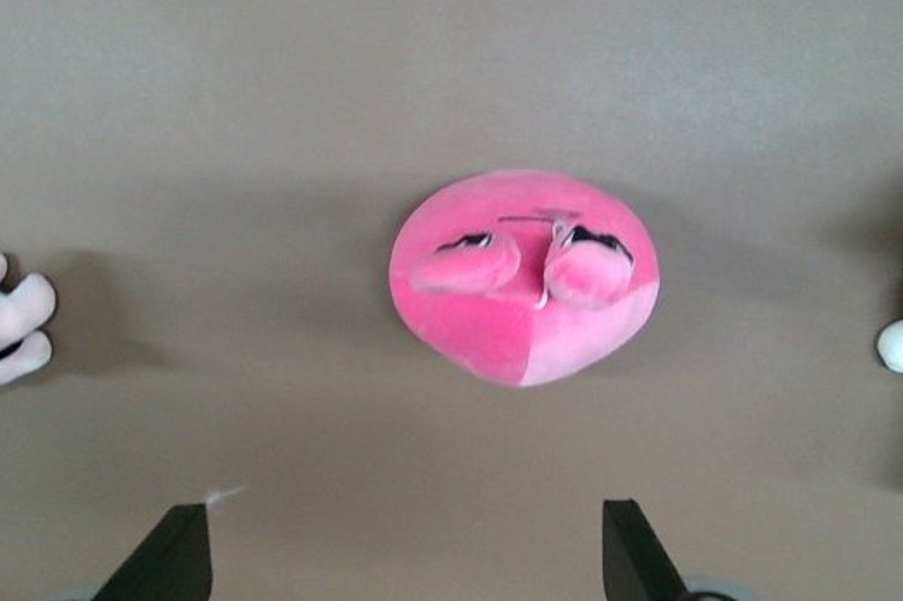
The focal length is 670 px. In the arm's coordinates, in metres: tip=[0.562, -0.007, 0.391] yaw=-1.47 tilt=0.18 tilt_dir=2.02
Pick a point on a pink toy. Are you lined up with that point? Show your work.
Pink toy: at (522, 268)
Where the gripper would land: (498, 298)
Gap right in the picture ≈ 0.014 m
Gap up in the picture ≈ 0.019 m
Picture right, in the arm's axes = (cos(yaw), sin(yaw)) = (cos(-1.47), sin(-1.47)) = (0.101, -0.995)
Picture up, in the arm's axes = (-sin(yaw), cos(yaw)) = (0.995, 0.101)
Move = gap right * picture right + gap up * picture up = 0.014 * (0.101, -0.995) + 0.019 * (0.995, 0.101) = (0.020, -0.012) m
Target = tip + move = (0.562, -0.007) + (0.020, -0.012) = (0.582, -0.019) m
Length of the move = sqrt(0.020^2 + (-0.012)^2) = 0.023 m
Lined up (within 0.02 m)? 0.023 >= 0.02, so no
